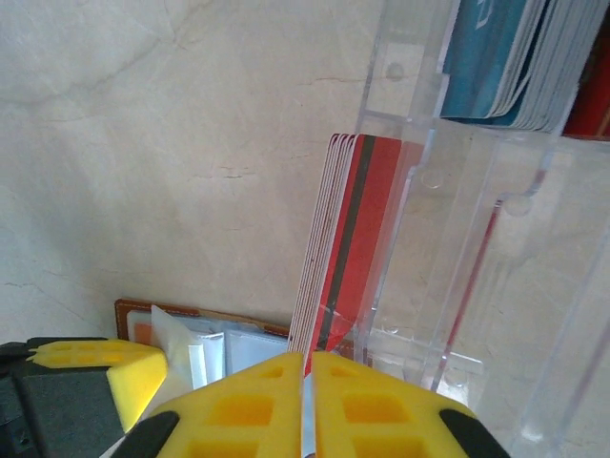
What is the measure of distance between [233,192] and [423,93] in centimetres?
9.9

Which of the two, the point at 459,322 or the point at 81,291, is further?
the point at 81,291

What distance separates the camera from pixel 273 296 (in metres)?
0.196

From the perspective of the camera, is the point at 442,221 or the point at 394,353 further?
the point at 394,353

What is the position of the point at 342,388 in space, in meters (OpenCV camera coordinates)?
(0.008, 0.030, 0.071)

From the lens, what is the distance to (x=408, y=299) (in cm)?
17.5

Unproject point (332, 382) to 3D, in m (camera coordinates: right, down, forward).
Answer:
(0.006, 0.030, 0.074)

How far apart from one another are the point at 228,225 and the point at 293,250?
1.46 inches

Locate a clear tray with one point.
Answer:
(457, 239)

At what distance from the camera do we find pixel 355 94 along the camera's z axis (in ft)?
0.530

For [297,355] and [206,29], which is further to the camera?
[206,29]

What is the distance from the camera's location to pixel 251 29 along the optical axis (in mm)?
168

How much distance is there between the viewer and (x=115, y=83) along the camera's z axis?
196 mm

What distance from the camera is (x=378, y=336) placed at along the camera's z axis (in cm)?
18.4

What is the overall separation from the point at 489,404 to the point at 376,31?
174mm

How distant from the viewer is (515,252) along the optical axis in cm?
15.6

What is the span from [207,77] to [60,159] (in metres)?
0.110

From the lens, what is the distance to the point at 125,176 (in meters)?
0.208
